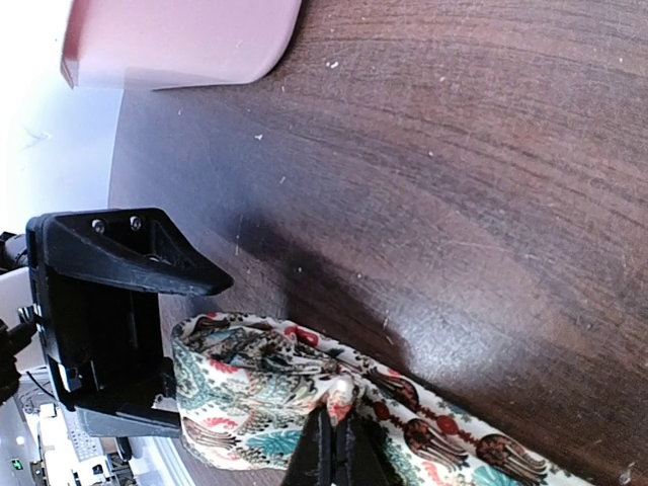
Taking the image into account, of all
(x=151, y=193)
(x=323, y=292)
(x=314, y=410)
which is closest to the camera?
(x=314, y=410)

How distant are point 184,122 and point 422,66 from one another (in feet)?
0.592

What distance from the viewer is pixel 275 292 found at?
0.424 ft

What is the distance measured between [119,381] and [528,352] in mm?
177

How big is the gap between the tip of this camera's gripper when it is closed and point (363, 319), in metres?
0.033

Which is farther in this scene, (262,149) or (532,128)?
(262,149)

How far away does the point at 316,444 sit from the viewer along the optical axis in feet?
0.235

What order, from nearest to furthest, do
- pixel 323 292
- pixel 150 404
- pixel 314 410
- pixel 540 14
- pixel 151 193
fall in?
pixel 540 14 < pixel 314 410 < pixel 323 292 < pixel 150 404 < pixel 151 193

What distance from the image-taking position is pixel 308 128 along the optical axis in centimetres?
11.5

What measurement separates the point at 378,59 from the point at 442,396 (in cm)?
9.5

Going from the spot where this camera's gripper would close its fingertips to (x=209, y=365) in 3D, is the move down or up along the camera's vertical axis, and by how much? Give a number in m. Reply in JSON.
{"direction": "up", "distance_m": 0.022}

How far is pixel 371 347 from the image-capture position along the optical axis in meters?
0.096

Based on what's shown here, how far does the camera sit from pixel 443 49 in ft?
0.249

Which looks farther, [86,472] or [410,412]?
[86,472]

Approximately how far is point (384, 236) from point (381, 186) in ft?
0.045

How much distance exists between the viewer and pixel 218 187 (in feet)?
0.547

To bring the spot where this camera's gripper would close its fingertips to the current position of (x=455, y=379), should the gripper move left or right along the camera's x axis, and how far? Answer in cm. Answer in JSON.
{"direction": "right", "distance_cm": 2.9}

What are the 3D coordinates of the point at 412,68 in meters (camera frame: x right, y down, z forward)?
(0.023, -0.047, 0.083)

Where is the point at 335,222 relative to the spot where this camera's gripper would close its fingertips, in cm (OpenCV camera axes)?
(0.0, -6.0, 1.3)

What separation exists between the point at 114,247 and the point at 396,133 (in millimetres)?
103

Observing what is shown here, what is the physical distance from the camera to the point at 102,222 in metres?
0.126

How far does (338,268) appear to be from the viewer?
10.5cm

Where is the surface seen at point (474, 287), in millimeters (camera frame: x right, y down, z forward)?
(33, 10, 73)

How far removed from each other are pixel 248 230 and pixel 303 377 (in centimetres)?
7.7

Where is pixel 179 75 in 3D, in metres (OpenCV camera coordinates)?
(-0.060, -0.067, 0.119)

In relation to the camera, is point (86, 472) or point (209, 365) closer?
point (209, 365)

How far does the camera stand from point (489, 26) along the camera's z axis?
2.60 inches
